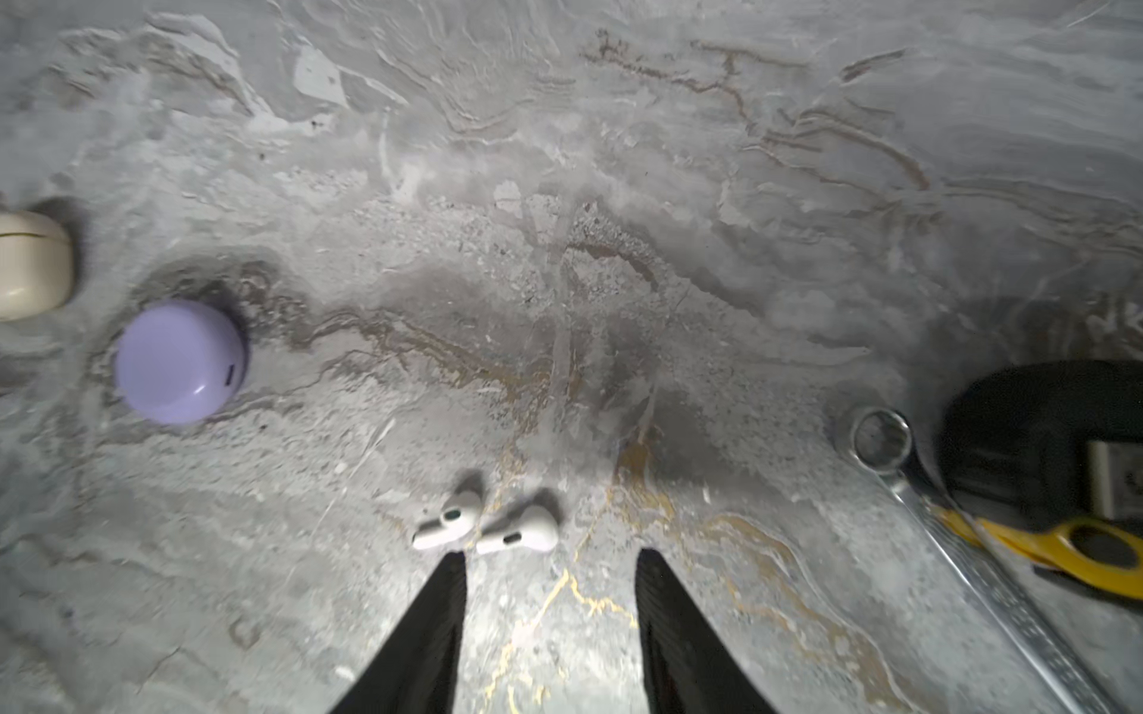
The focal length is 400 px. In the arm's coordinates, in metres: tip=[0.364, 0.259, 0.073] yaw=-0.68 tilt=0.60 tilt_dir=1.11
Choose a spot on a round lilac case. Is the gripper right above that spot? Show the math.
Round lilac case: at (179, 362)
Spot straight below the gripper: (571, 502)
Offset right in the picture ≈ -0.158 m
Offset up in the picture ≈ 0.052 m
Picture right, in the arm's axes = (cos(yaw), sin(yaw)) = (cos(-0.68), sin(-0.68)) = (0.778, -0.629)
Picture up, in the arm's axes = (-sin(yaw), cos(yaw)) = (0.629, 0.778)
Move = offset right · picture right + offset up · picture up = -0.158 · (0.778, -0.629) + 0.052 · (0.629, 0.778) = (-0.090, 0.140) m
New position = tip + move = (0.364, 0.259) + (-0.090, 0.140) = (0.274, 0.399) m
Length of the move = √((-0.090)² + 0.140²) = 0.166 m
Lined up (within 0.02 m)? 0.166 ≥ 0.02, so no
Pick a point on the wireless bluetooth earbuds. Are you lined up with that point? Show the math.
Wireless bluetooth earbuds: at (448, 525)
Spot straight below the gripper: (571, 502)
Offset right in the picture ≈ -0.044 m
Offset up in the picture ≈ -0.006 m
Picture right, in the arm's axes = (cos(yaw), sin(yaw)) = (cos(-0.68), sin(-0.68)) = (0.778, -0.629)
Picture up, in the arm's axes = (-sin(yaw), cos(yaw)) = (0.629, 0.778)
Move = offset right · picture right + offset up · picture up = -0.044 · (0.778, -0.629) + (-0.006) · (0.629, 0.778) = (-0.038, 0.023) m
New position = tip + move = (0.364, 0.259) + (-0.038, 0.023) = (0.326, 0.282) m
Length of the move = √((-0.038)² + 0.023²) = 0.044 m
Lined up (within 0.02 m)? 0.044 ≥ 0.02, so no
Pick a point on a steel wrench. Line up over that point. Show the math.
Steel wrench: at (881, 442)
Spot straight below the gripper: (571, 502)
Offset right in the picture ≈ 0.112 m
Offset up in the picture ≈ 0.022 m
Picture right, in the arm's axes = (cos(yaw), sin(yaw)) = (cos(-0.68), sin(-0.68)) = (0.778, -0.629)
Picture up, in the arm's axes = (-sin(yaw), cos(yaw)) = (0.629, 0.778)
Move = offset right · picture right + offset up · picture up = 0.112 · (0.778, -0.629) + 0.022 · (0.629, 0.778) = (0.101, -0.053) m
New position = tip + move = (0.364, 0.259) + (0.101, -0.053) = (0.465, 0.206) m
Length of the move = √(0.101² + (-0.053)²) = 0.114 m
Lined up to begin with (within 0.02 m)? 0.114 ≥ 0.02, so no
